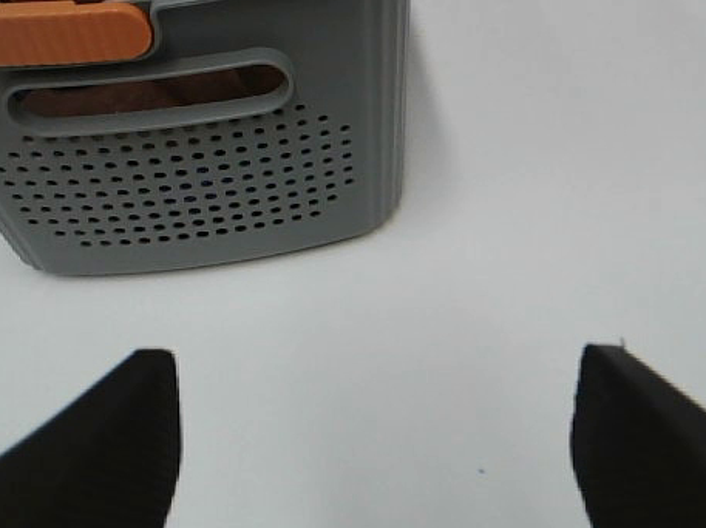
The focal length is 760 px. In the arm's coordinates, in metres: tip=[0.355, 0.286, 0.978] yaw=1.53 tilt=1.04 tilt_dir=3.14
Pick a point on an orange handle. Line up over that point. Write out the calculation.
Orange handle: pixel (22, 31)
Spot straight below the gripper: below the picture
Error right in the picture ~ -0.134 m
Error up in the picture ~ 0.181 m
Picture right, in the arm's axes = (cos(yaw), sin(yaw)) = (cos(1.53), sin(1.53)) = (0.041, 0.999)
Picture up, in the arm's axes = (-sin(yaw), cos(yaw)) = (-0.999, 0.041)
Move = error right * picture right + error up * picture up = -0.134 * (0.041, 0.999) + 0.181 * (-0.999, 0.041) = (-0.186, -0.126) m
Target = tip + move = (0.355, 0.286) + (-0.186, -0.126) = (0.169, 0.160) m
Distance to move = sqrt((-0.186)**2 + (-0.126)**2) = 0.225 m
Lined up already (within 0.02 m)? 0.225 >= 0.02, so no
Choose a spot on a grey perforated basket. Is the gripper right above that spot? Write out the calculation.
Grey perforated basket: pixel (192, 173)
Spot straight below the gripper: below the picture
Error right in the picture ~ -0.094 m
Error up in the picture ~ 0.194 m
Picture right, in the arm's axes = (cos(yaw), sin(yaw)) = (cos(1.53), sin(1.53)) = (0.041, 0.999)
Picture up, in the arm's axes = (-sin(yaw), cos(yaw)) = (-0.999, 0.041)
Move = error right * picture right + error up * picture up = -0.094 * (0.041, 0.999) + 0.194 * (-0.999, 0.041) = (-0.198, -0.086) m
Target = tip + move = (0.355, 0.286) + (-0.198, -0.086) = (0.157, 0.200) m
Distance to move = sqrt((-0.198)**2 + (-0.086)**2) = 0.216 m
Lined up (within 0.02 m)? 0.216 >= 0.02, so no
